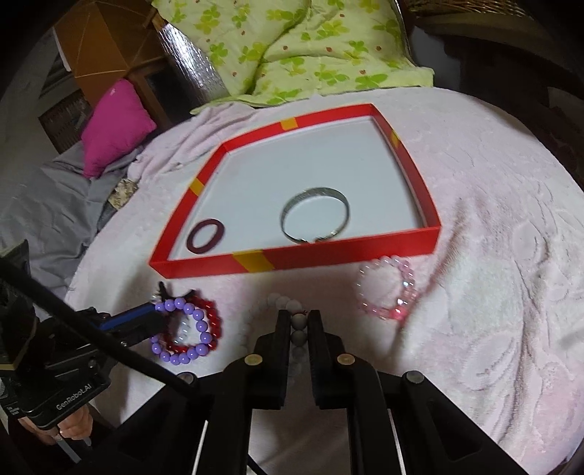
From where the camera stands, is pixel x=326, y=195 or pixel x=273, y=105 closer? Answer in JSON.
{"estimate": "pixel x=326, y=195"}

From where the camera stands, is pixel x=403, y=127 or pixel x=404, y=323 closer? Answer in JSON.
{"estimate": "pixel x=404, y=323"}

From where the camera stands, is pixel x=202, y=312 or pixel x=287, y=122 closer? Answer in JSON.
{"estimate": "pixel x=202, y=312"}

